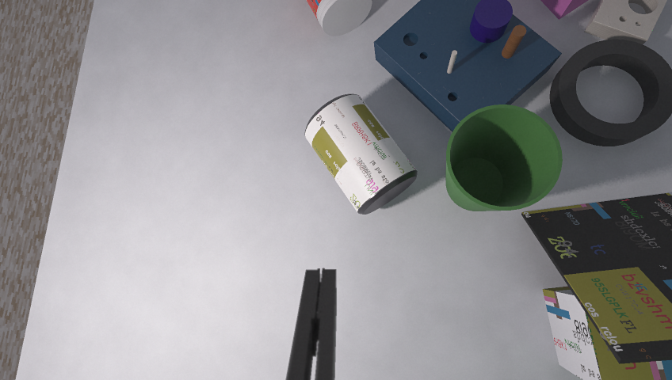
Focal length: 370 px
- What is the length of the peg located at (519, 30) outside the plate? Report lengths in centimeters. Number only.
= 4
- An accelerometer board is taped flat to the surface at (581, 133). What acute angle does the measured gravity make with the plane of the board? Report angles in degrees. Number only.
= 0
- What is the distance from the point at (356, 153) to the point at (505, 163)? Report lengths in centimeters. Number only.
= 16
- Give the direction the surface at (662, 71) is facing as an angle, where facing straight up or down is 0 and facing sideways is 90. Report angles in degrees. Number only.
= 0
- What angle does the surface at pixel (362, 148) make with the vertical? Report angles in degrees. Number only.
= 86
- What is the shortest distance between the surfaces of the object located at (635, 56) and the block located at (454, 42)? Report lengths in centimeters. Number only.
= 1
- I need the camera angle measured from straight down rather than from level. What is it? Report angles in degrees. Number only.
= 14
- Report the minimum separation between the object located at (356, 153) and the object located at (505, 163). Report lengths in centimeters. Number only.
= 3
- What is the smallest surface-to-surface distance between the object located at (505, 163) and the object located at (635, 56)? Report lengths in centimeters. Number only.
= 8
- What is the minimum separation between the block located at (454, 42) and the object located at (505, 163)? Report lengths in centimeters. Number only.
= 1
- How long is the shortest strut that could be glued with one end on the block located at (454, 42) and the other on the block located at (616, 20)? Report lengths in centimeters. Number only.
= 6
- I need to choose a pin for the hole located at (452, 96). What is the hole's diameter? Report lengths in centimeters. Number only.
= 1
